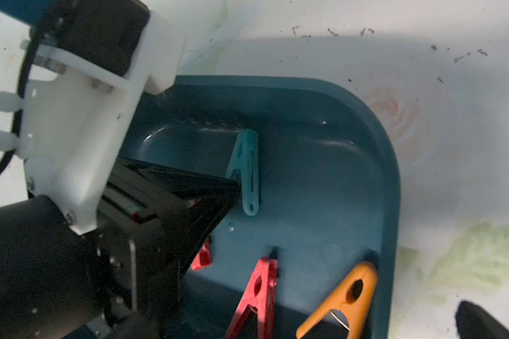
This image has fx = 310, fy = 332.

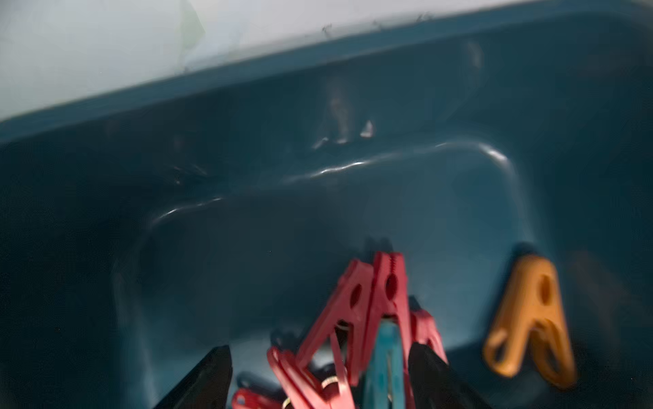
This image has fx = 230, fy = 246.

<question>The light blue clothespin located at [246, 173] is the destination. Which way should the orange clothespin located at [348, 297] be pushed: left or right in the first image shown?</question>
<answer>left</answer>
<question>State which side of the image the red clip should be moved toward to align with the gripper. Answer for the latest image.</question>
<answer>left</answer>
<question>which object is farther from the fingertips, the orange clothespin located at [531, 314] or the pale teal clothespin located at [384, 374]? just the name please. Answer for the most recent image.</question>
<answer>the orange clothespin</answer>
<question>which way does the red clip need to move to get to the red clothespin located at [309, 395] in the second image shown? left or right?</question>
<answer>left</answer>
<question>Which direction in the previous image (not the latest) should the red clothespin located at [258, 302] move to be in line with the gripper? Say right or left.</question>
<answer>right</answer>
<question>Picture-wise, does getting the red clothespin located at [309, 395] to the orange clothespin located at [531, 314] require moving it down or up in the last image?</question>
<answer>up</answer>
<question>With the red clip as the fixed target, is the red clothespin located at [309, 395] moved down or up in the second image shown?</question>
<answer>up</answer>
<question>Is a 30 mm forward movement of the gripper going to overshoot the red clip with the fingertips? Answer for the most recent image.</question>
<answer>yes</answer>
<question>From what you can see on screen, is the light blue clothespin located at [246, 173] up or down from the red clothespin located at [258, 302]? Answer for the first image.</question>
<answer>up</answer>
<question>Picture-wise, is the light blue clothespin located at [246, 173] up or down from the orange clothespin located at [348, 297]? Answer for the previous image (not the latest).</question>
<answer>up</answer>
